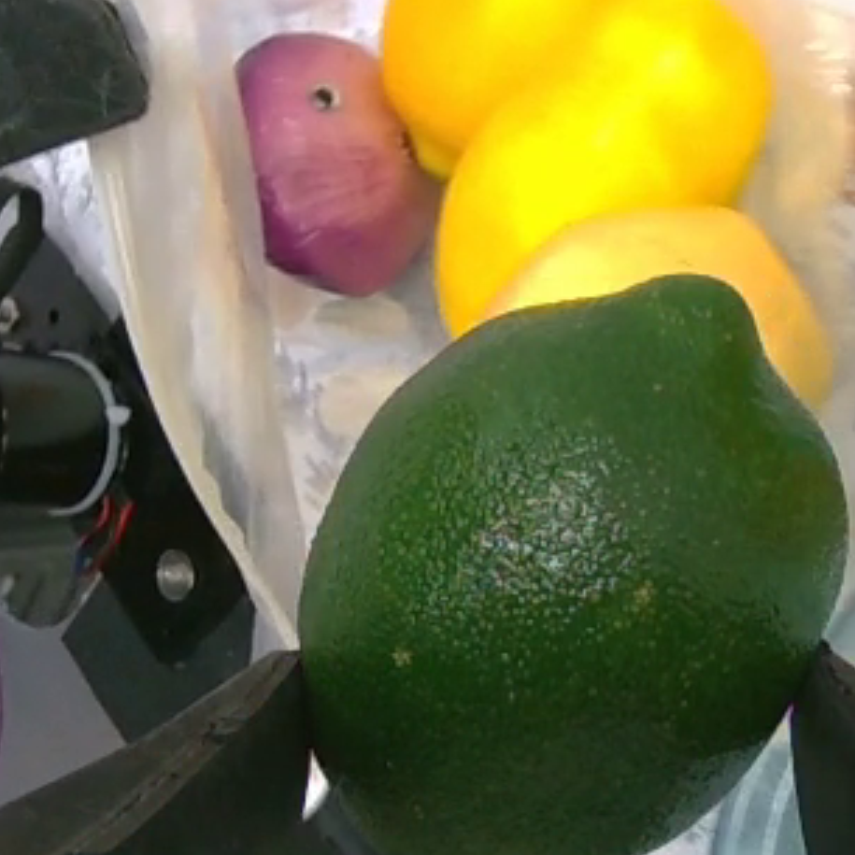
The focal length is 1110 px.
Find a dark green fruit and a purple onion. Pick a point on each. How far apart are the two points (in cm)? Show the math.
Dark green fruit: at (578, 578), depth: about 11.8 cm
Purple onion: at (334, 161), depth: about 31.0 cm
Offset in the image plane: about 12.8 cm
Depth offset = 31.0 - 11.8 = 19.2 cm
Total distance = sqrt(offset in the image plane^2 + depth offset^2) = sqrt(12.8^2 + 19.2^2) = 23.1 cm
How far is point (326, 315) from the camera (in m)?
0.39
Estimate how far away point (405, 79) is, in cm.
30.6
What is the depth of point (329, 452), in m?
0.40
